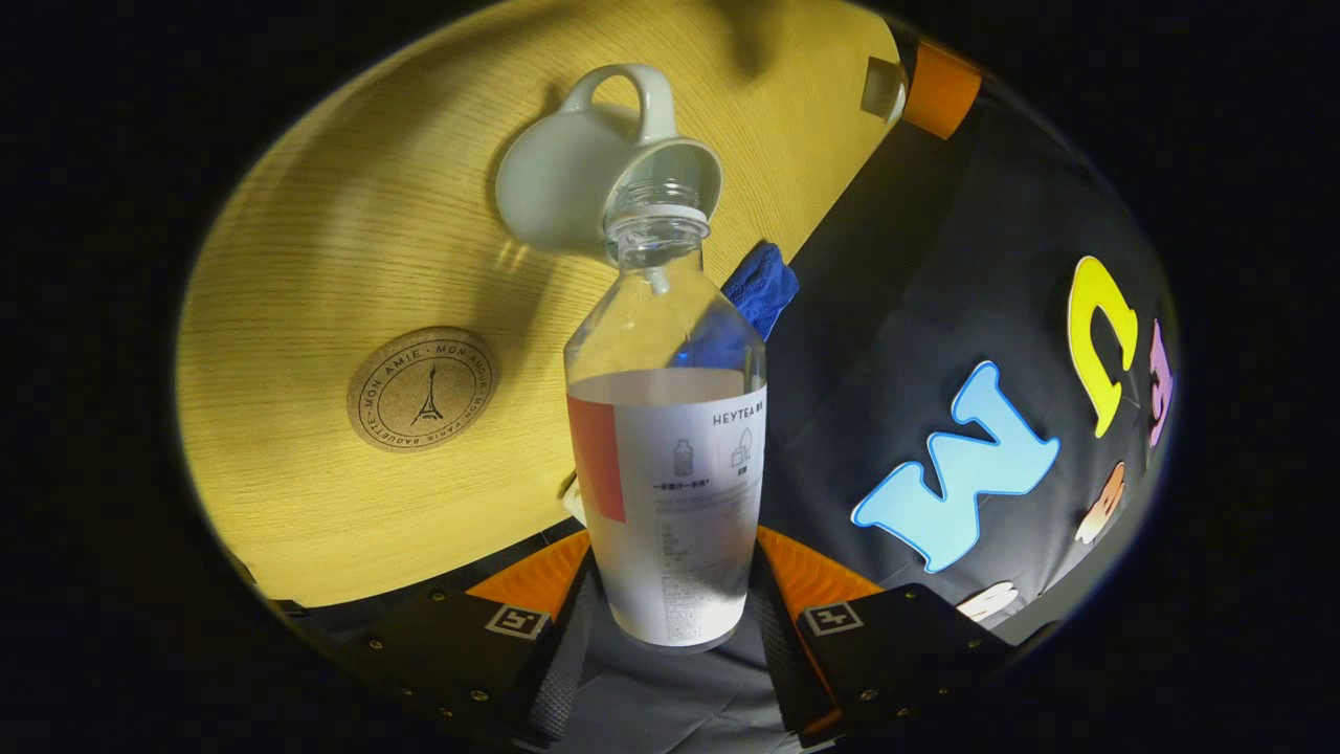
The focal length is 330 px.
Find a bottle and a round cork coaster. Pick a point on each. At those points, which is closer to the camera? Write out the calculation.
Bottle: pixel (663, 354), depth ≈ 8.0 cm
Round cork coaster: pixel (421, 385), depth ≈ 14.3 cm
Depths: 8.0 < 14.3
Answer: bottle
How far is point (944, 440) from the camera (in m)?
0.38
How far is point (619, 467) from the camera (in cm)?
8.5
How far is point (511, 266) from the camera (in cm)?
14.8
